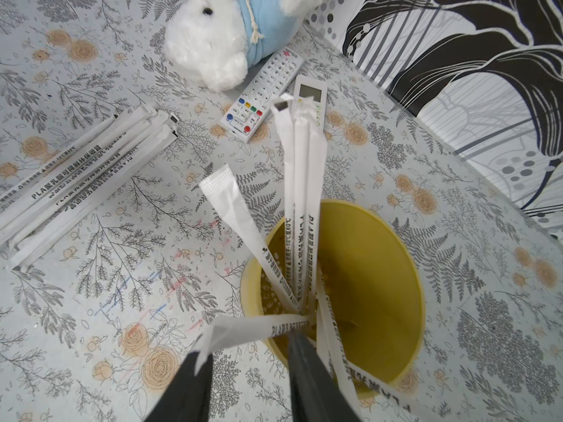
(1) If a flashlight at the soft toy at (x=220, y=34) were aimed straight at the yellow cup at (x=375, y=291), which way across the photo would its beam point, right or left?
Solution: right
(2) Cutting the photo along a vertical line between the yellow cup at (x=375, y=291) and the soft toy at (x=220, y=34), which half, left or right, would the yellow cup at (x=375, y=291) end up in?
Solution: right
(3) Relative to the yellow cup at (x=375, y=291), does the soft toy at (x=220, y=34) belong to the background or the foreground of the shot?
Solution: the background
